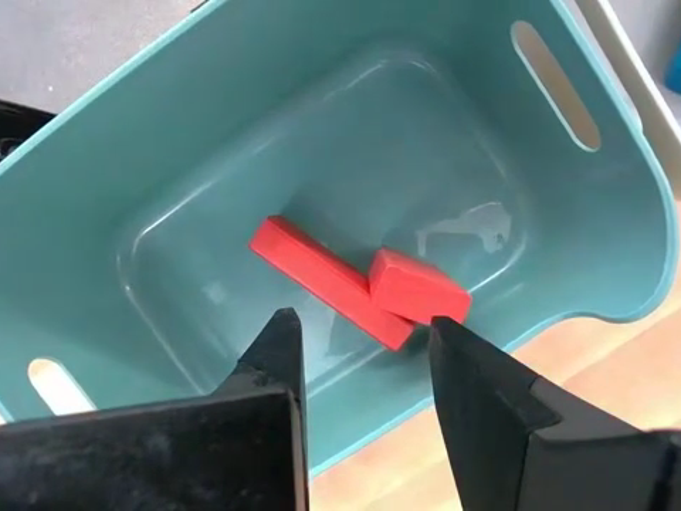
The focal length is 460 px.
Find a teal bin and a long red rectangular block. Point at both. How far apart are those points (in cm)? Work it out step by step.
Teal bin: pixel (351, 115), depth ≈ 20.3 cm
Long red rectangular block: pixel (281, 243), depth ≈ 18.3 cm
Difference across the image ≈ 6.3 cm
Depth difference = 20.3 - 18.3 = 2.0 cm
Distance = √(difference across the image² + depth difference²) = √(6.3² + 2.0²) = 6.6 cm
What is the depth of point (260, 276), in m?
0.211
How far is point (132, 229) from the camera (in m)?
0.208
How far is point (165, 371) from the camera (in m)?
0.207
